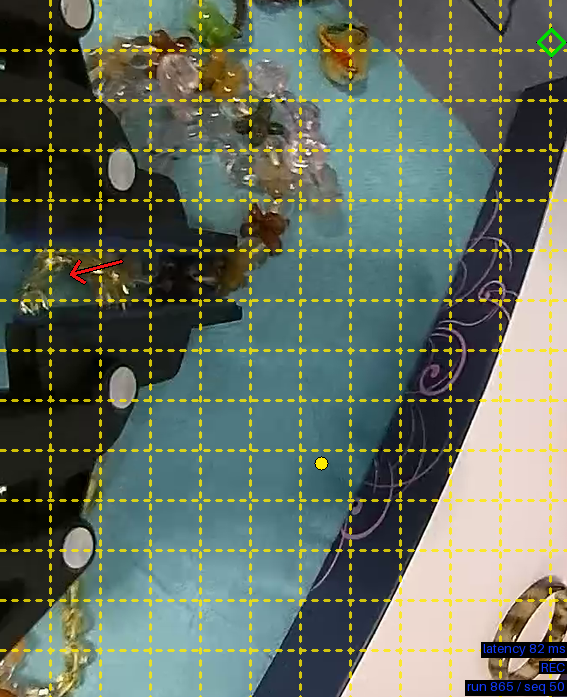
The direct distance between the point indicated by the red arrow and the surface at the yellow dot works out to 8.6 cm.
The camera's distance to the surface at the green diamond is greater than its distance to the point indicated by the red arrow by 9.1 cm.
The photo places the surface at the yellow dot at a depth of 15.0 cm.
